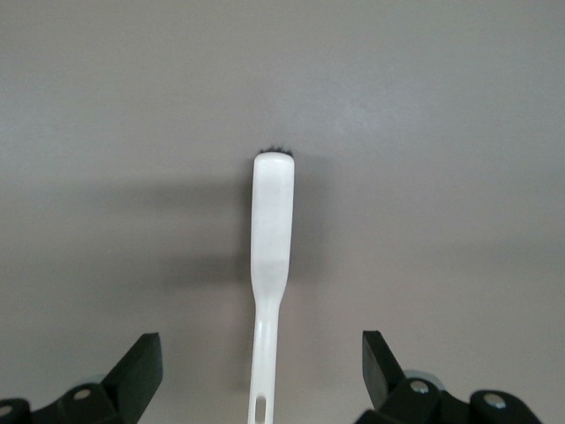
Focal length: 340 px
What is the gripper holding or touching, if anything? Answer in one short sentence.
The gripper isn't holding or touching anything.

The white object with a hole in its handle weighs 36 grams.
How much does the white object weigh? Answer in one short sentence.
The white object weighs 36 grams.

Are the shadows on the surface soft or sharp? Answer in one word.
Soft

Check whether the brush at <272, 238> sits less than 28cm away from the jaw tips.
yes

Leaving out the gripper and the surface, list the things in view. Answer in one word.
Brush

